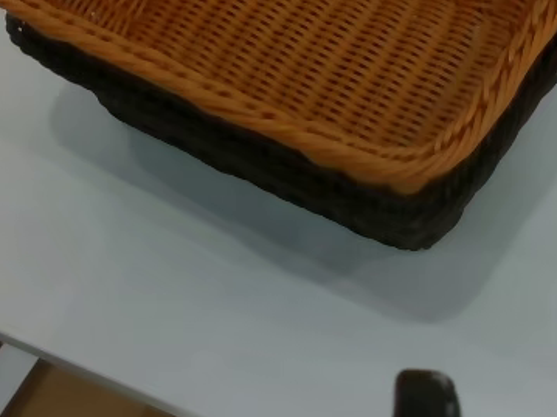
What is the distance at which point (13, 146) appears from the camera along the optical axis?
627 mm

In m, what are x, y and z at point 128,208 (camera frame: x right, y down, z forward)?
(-0.093, 0.000, 0.588)

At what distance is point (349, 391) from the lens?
505 millimetres

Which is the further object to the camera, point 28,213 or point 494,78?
point 28,213

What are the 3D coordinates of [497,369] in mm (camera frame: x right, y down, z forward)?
(116, 86, 501)

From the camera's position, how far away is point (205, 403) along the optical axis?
51.3 cm

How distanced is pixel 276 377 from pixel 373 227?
0.097 m

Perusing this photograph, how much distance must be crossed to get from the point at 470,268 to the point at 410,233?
2.75 inches

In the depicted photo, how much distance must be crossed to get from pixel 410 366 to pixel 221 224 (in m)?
0.145

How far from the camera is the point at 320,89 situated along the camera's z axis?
55.3 cm

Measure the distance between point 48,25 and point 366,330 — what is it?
236 millimetres

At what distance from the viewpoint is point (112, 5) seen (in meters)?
0.597

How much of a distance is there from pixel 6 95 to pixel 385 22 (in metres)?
0.264

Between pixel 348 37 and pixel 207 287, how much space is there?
0.173 m

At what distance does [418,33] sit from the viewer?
0.556 meters

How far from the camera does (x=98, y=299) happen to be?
55.7 centimetres

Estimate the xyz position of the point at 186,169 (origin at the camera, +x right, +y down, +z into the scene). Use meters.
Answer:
(-0.058, -0.025, 0.598)

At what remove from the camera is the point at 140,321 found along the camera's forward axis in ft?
1.788

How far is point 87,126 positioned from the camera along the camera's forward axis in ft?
2.058
